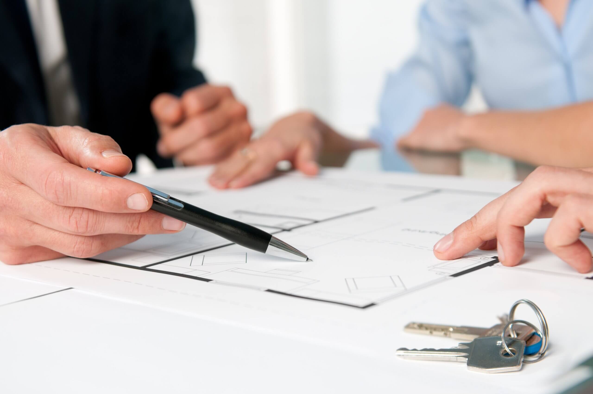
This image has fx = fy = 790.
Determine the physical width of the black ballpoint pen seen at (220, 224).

About 1.0 centimetres.

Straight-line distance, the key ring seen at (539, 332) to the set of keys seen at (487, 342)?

About 2.3 centimetres.

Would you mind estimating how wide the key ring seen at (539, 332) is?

About 2.6 centimetres.

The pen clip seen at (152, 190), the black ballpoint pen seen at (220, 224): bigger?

The black ballpoint pen.

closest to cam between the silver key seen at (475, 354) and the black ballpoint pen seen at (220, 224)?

The silver key.

